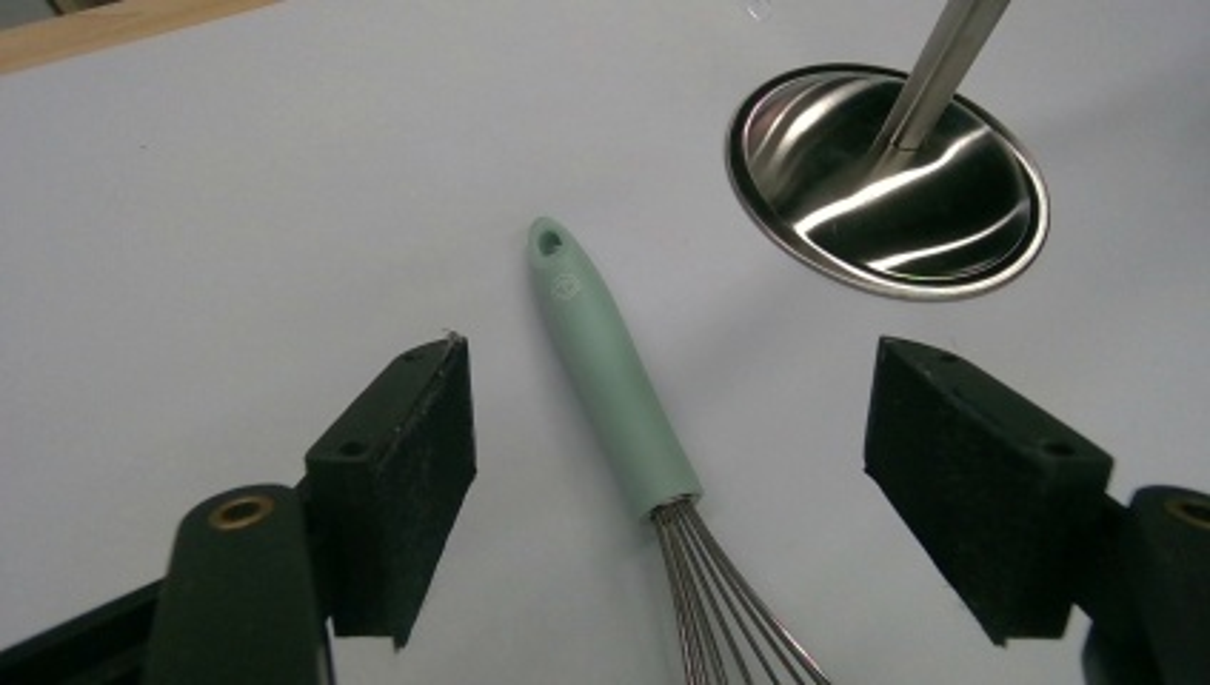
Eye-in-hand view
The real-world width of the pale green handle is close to 2.2 centimetres.
